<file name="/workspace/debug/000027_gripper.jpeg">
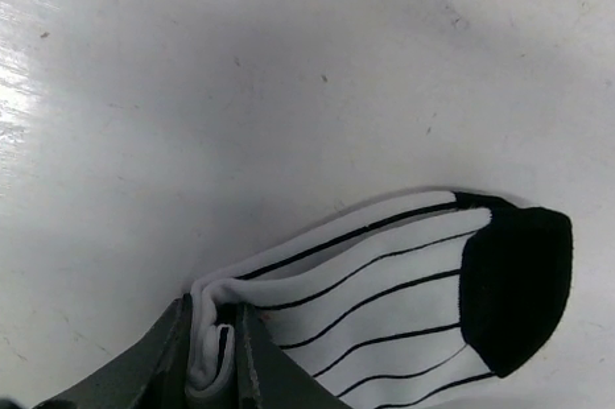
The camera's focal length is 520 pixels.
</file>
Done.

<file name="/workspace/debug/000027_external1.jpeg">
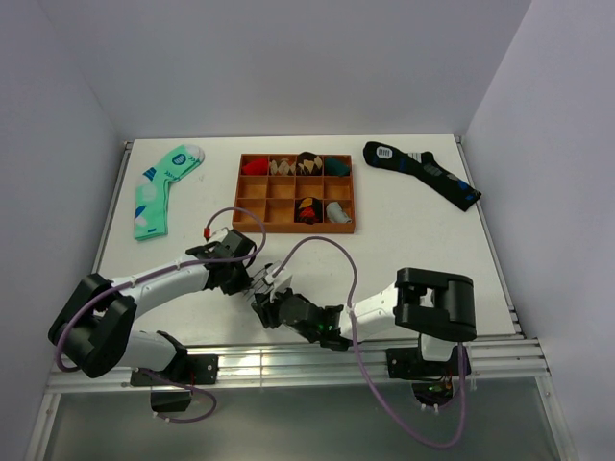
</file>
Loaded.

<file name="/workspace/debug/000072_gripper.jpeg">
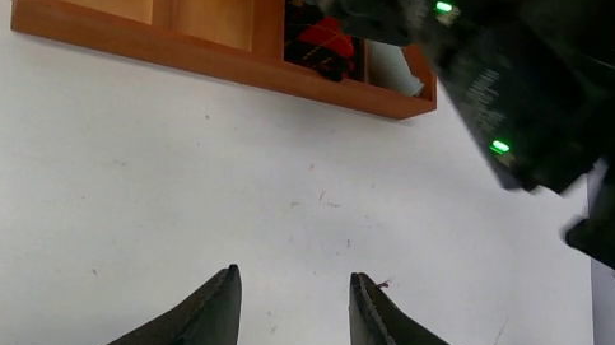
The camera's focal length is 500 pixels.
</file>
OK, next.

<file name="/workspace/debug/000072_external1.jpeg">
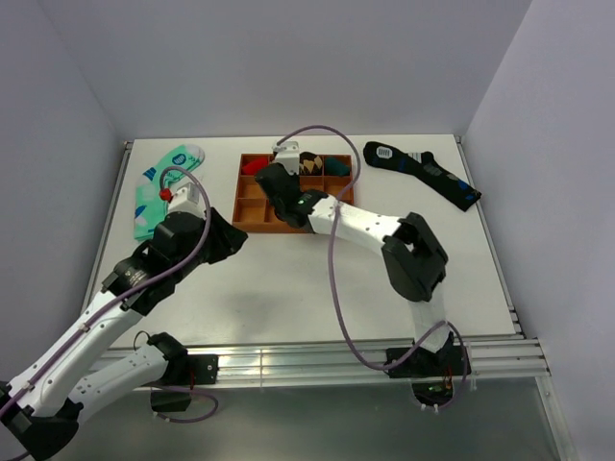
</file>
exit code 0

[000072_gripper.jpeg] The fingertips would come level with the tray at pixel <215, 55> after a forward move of 23.1 centimetres.
